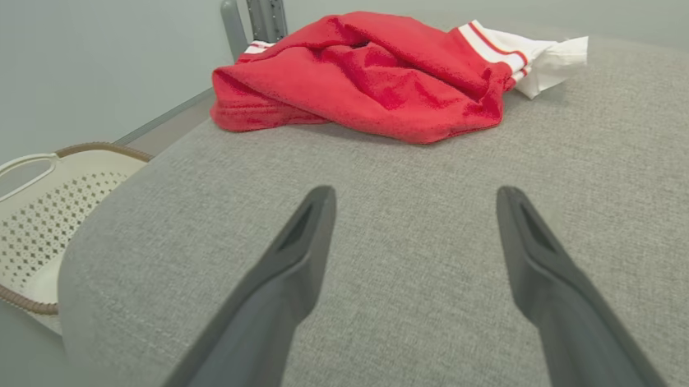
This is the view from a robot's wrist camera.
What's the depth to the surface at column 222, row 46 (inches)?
I'd say 36.8 inches.
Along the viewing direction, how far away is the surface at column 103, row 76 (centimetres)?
Approximately 73.7 centimetres.
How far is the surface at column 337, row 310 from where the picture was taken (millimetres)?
Somewhere near 201 millimetres.
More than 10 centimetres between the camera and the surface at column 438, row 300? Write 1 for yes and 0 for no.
1
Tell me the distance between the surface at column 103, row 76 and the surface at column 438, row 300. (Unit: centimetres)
Around 75.3 centimetres.
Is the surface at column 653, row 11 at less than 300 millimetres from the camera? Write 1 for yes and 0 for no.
0
